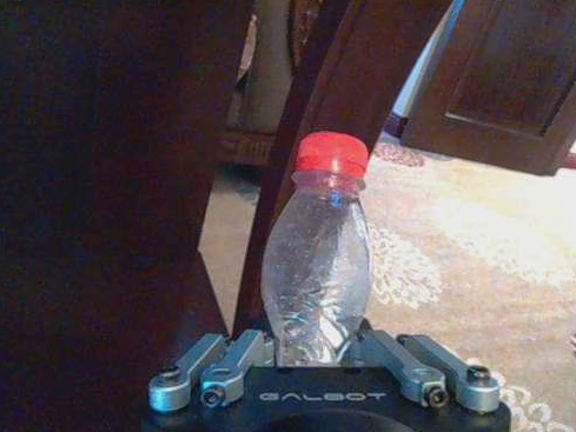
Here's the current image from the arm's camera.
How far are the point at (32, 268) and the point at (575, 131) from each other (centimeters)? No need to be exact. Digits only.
228
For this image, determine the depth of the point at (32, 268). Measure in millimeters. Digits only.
642
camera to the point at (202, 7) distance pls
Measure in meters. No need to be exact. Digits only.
0.58
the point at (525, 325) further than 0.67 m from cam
Yes.
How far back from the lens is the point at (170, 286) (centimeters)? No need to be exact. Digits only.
72
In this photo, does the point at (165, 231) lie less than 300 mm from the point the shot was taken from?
No.
